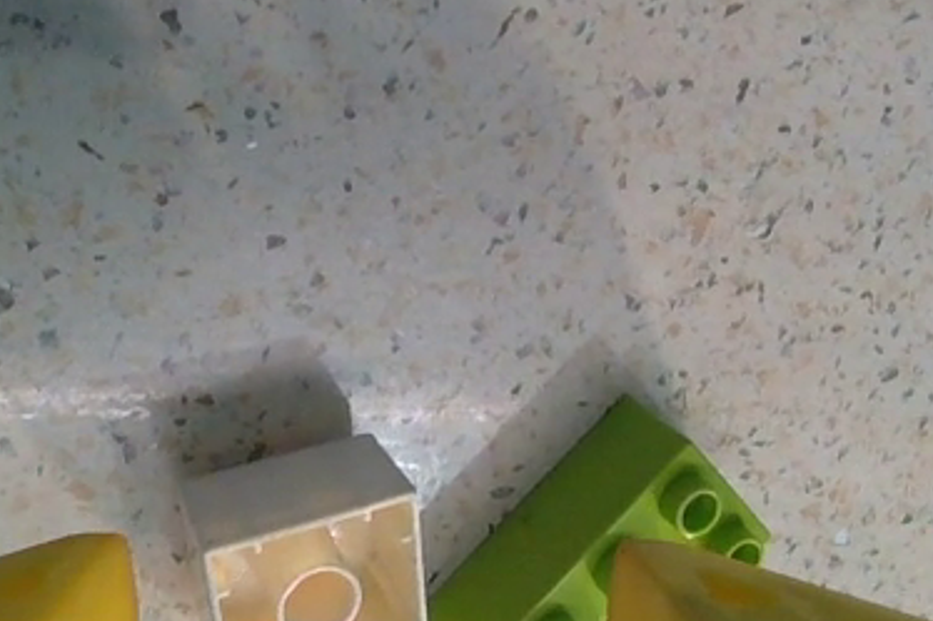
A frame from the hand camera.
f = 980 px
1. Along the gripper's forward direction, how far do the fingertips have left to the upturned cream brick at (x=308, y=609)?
Roughly 1.3 in.
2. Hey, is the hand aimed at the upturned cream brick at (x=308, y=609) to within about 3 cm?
No.
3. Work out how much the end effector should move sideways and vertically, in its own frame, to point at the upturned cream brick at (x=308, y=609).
0.4 in left / 1.5 in down.
